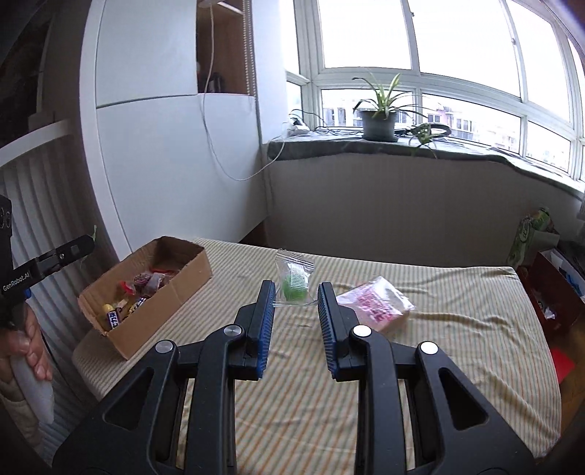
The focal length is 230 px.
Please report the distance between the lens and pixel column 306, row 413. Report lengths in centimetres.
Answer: 18.7 cm
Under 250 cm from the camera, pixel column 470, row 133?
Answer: yes
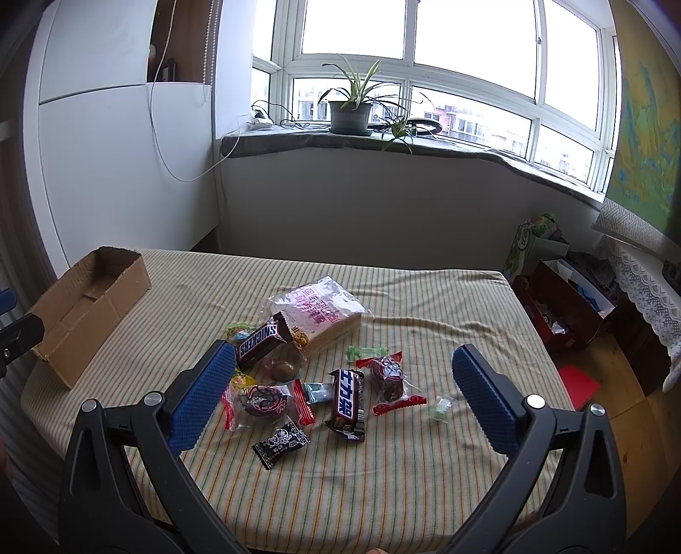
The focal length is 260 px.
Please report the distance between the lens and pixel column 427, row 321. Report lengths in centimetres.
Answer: 35.1 cm
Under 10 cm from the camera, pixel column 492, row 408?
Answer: yes
